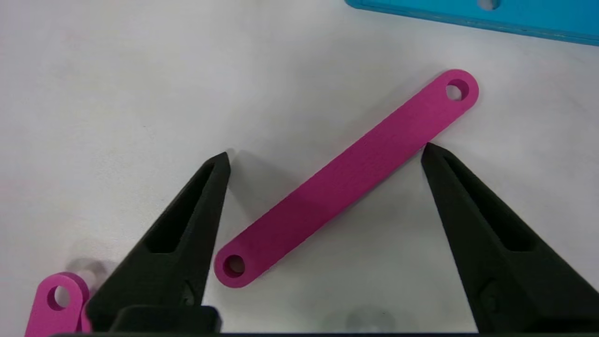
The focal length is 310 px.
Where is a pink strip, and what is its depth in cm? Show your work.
Location: (402, 134)
Edges: (219, 279), (474, 78)
Size in pixels = √((474 - 219)² + (279 - 78)²) = 325 px
Physical size ≈ 12.8 cm
Depth = focal length × physical size / size in pixels = 310 × 12.8 / 325 = 12.2 cm
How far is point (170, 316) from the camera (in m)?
0.061
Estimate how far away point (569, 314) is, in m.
0.061
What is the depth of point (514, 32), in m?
0.123
